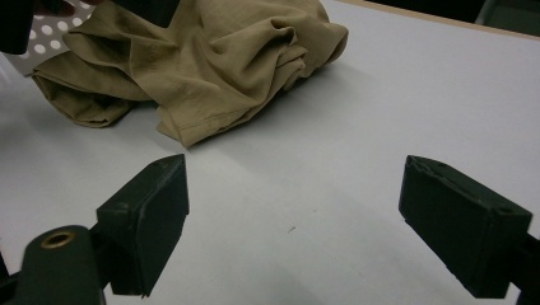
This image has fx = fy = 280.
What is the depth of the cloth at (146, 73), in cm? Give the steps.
Actual span ≈ 22.1 cm
Edge pixels: (33, 73), (310, 73)
Span in pixels = 310 − 33 = 277 px
Distance = focal length × actual span / span in pixels = 280 × 22.1 / 277 = 22.3 cm
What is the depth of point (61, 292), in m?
0.05
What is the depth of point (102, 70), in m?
0.22
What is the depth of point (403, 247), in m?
0.15
